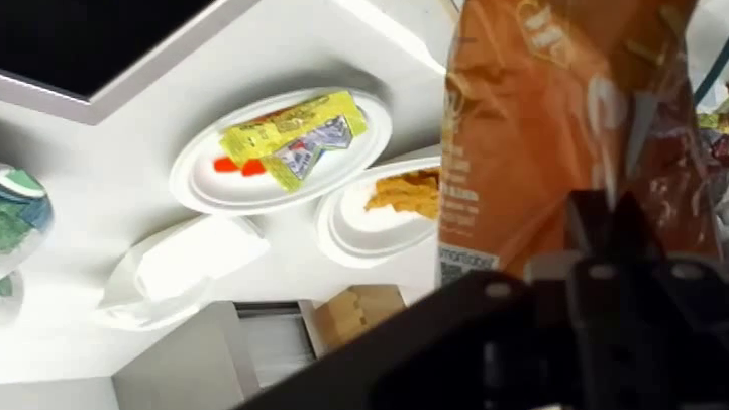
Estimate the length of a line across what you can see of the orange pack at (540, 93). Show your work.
Physical span ≈ 5.7 cm
Edges: (446, 91), (691, 97)
Span in the image = √((691 - 446)² + (97 - 91)²) = 245 px
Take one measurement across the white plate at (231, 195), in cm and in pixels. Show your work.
Physical span ≈ 14.9 cm
Edges: (169, 188), (389, 115)
Span in the image = √((389 - 169)² + (188 - 115)²) = 232 px
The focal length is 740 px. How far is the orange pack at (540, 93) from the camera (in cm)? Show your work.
Depth = focal length · physical span / span in the image = 740 · 5.7 / 245 = 17.2 cm
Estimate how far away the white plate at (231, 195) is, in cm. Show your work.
Depth = focal length · physical span / span in the image = 740 · 14.9 / 232 = 47.5 cm
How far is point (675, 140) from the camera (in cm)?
16.6
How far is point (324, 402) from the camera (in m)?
0.093
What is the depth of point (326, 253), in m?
0.658
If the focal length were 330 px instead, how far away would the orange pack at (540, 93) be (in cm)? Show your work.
Depth = focal length · physical span / span in the image = 330 · 5.7 / 245 = 7.7 cm
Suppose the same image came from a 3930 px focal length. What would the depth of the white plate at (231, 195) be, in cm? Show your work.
Depth = focal length · physical span / span in the image = 3930 · 14.9 / 232 = 252.4 cm
